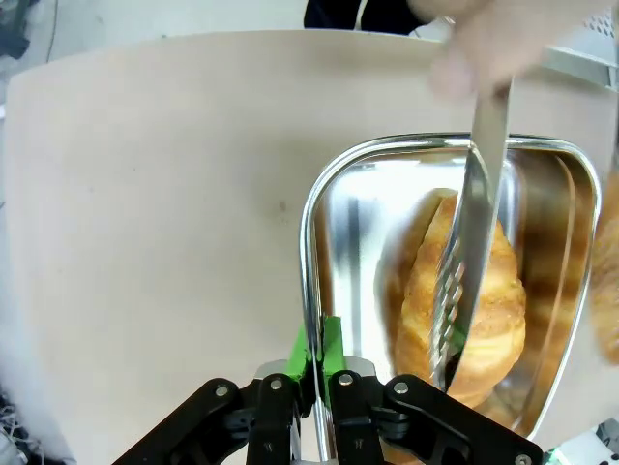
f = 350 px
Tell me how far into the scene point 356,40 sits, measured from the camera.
approximately 30.4 centimetres

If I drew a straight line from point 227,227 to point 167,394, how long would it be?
approximately 20.0 centimetres

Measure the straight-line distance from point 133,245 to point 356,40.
approximately 29.4 centimetres

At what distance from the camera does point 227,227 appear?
approximately 31.9 centimetres

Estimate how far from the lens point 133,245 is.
approximately 31.1 centimetres

